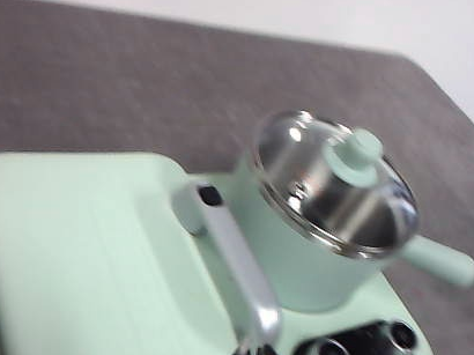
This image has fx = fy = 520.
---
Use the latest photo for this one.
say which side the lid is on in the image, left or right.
right
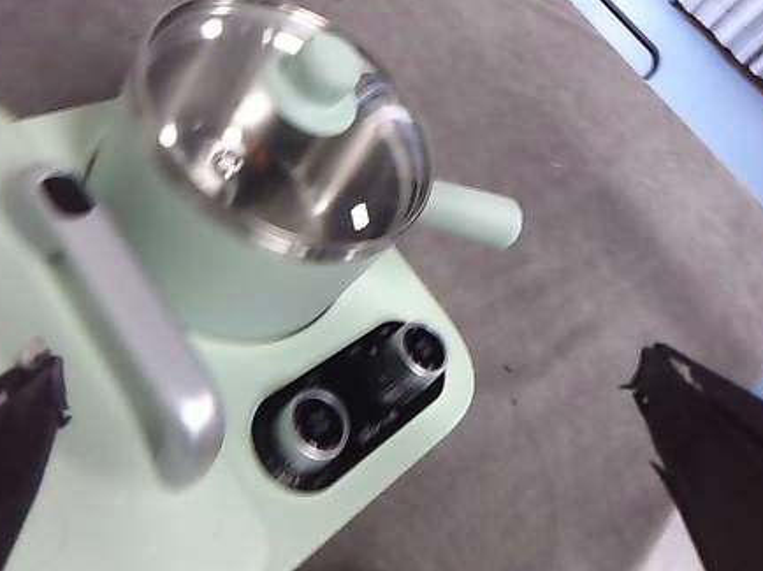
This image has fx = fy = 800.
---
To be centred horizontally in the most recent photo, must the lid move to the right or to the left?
right
